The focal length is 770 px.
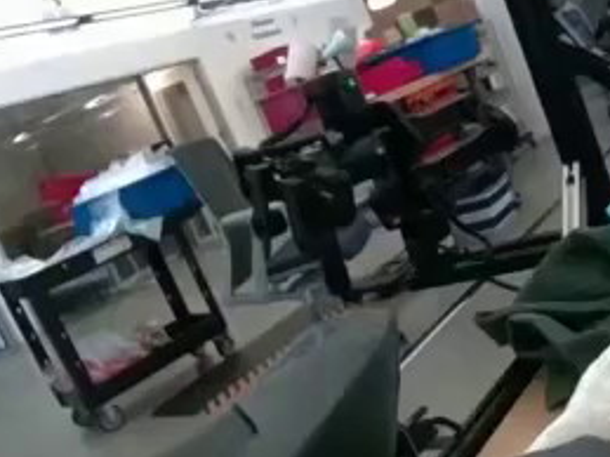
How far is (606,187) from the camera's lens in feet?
2.65

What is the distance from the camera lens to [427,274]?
1.04 meters

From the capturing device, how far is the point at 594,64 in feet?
2.50

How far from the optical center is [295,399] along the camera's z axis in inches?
2.98

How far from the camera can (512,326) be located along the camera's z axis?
2.027 ft

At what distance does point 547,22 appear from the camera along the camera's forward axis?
77.5 cm

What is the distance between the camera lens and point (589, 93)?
0.80 m

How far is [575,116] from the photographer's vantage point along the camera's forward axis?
0.80 meters
